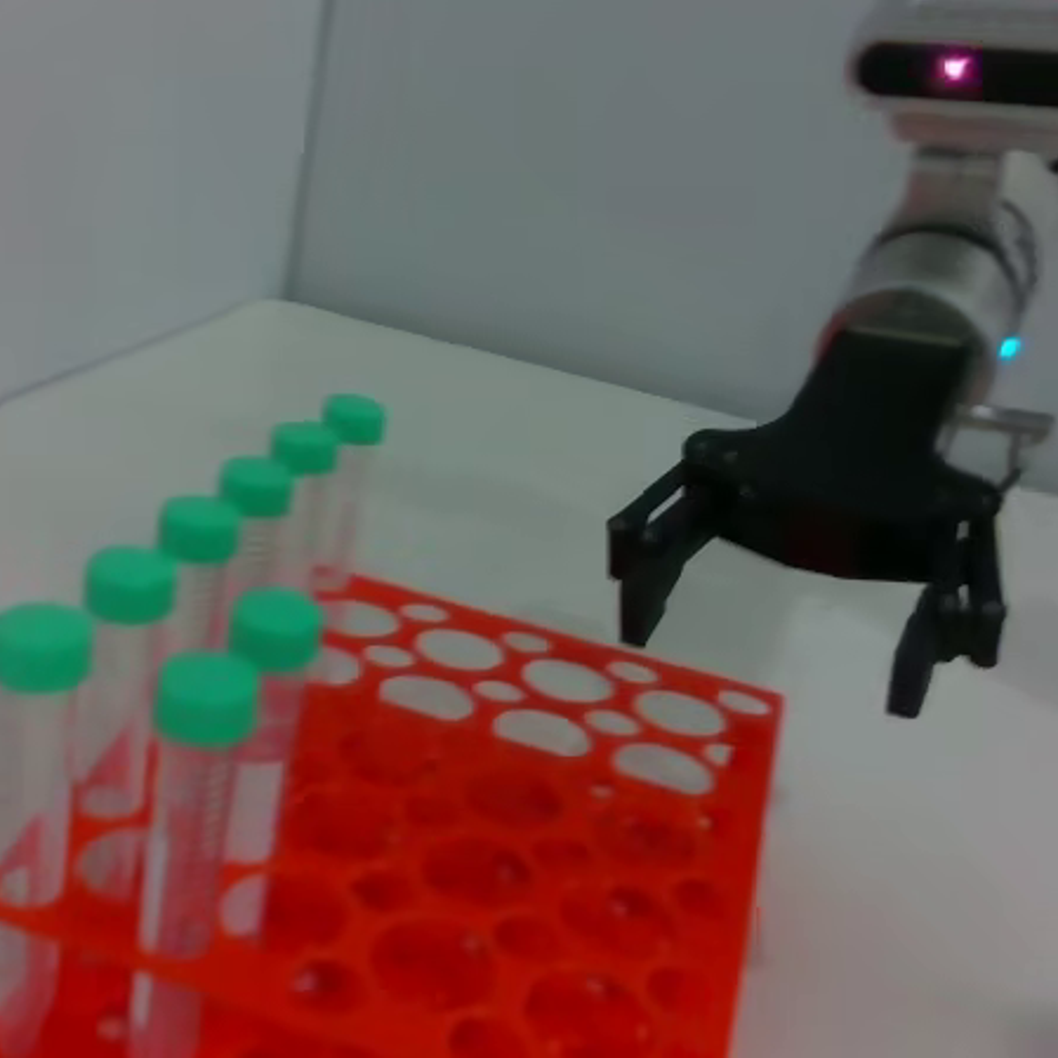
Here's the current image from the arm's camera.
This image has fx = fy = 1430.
In this image, the depth of the test tube at (43, 639) is roughly 12 inches.
The range from the camera to the green cap at (206, 691) is 11 inches.
